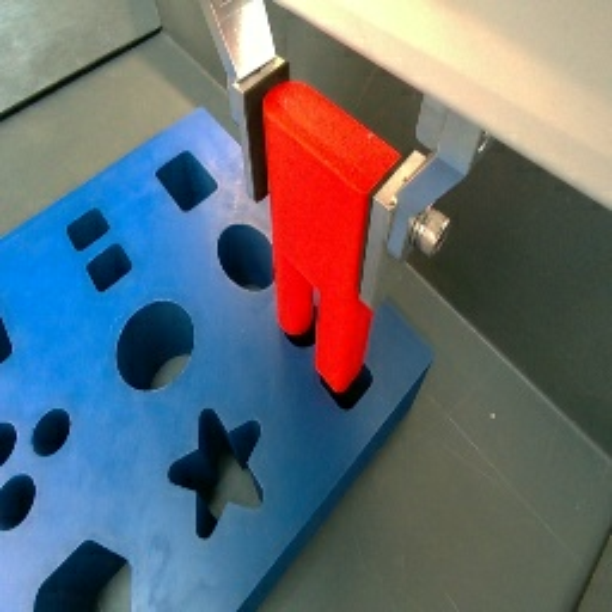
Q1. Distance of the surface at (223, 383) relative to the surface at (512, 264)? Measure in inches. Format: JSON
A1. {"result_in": 7.4}

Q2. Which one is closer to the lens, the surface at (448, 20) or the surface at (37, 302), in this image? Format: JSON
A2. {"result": "surface at (448, 20)"}

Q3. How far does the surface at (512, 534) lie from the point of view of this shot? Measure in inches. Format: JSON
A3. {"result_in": 8.3}

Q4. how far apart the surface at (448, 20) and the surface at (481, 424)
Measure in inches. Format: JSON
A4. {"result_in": 8.5}

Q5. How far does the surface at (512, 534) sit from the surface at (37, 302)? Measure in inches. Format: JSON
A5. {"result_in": 11.7}

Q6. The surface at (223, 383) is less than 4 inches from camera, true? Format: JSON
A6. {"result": false}

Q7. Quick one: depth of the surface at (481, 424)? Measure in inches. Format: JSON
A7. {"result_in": 9.4}

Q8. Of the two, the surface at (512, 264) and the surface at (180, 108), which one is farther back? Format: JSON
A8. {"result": "surface at (180, 108)"}

